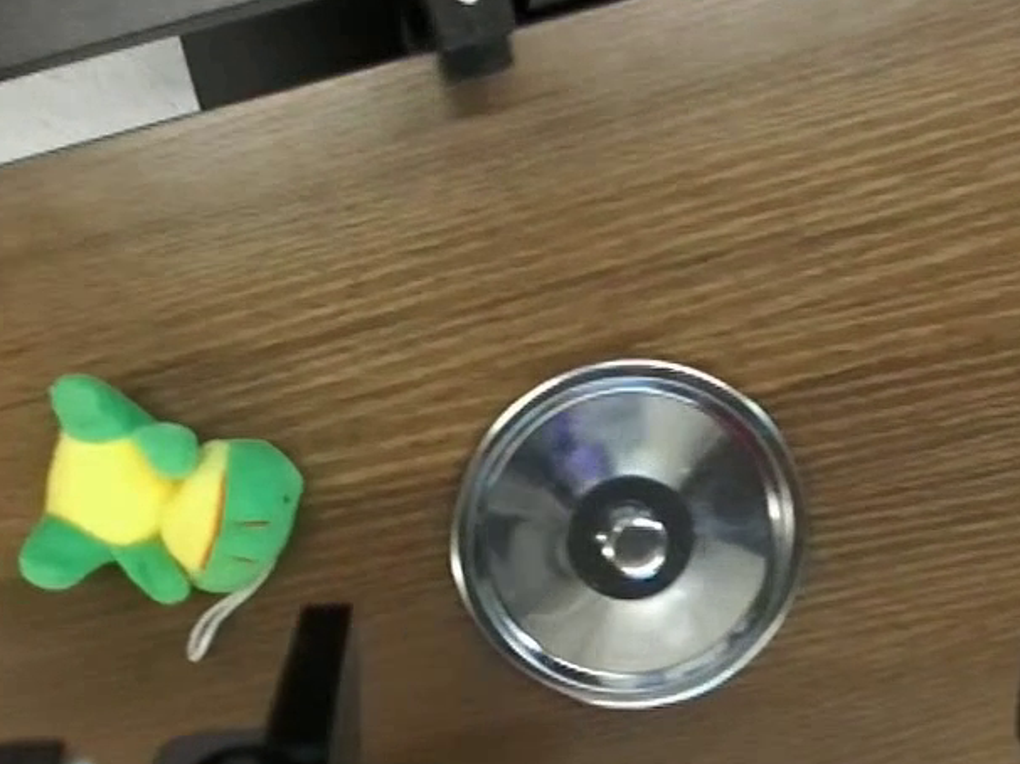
1. If the plush frog were stacked directly on top of the metal lid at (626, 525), which way would the plush frog have to shift sideways in the image: right or left?
(A) left
(B) right
(B)
2. If the camera photo were rotated 180 degrees, which side of the metal lid would the plush frog appear on: right or left?
(A) right
(B) left
(A)
